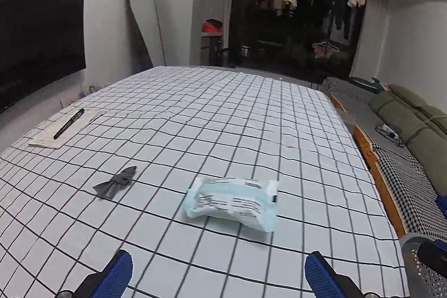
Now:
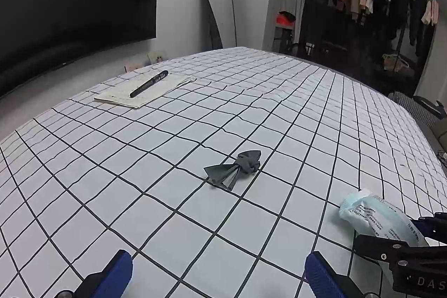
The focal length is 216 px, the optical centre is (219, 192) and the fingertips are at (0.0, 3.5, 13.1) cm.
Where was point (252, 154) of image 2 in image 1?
[128, 170]
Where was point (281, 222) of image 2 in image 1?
[144, 215]
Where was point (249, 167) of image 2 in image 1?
[122, 180]
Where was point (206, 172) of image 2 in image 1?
[95, 190]
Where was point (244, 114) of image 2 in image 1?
[135, 137]
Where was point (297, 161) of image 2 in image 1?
[168, 167]
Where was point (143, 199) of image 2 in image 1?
[58, 215]
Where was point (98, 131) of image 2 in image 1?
[32, 172]
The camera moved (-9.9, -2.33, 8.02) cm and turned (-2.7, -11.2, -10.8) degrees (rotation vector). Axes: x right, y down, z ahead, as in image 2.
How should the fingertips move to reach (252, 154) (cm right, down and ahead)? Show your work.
Match in image 1: (128, 170)
Lens distortion: too large to triangulate
Depth ~ 23.3 cm
Right of the camera = (x - centre x) * depth / focal length = (252 - 219) * 23.3 / 216 = 3.6 cm
Down from the camera = (y - centre y) * depth / focal length = (154 - 192) * 23.3 / 216 = -4.1 cm
From the fingertips = (right, down, depth) - fingertips = (3.6, -4.1, 23.3) - (0.0, 3.5, 13.1) = (3.6, -7.6, 10.2) cm
Between the fingers? no
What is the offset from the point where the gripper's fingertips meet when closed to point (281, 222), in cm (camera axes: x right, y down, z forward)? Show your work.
Match in image 1: (144, 215)
Lens distortion: too large to triangulate
Depth ~ 18.5 cm
Right of the camera ~ 5.5 cm
Down from the camera ~ 2.7 cm
From the fingertips = (right, down, depth) - fingertips = (5.5, 2.7, 18.5) - (0.0, 3.5, 13.1) = (5.5, -0.8, 5.4) cm
Between the fingers? no
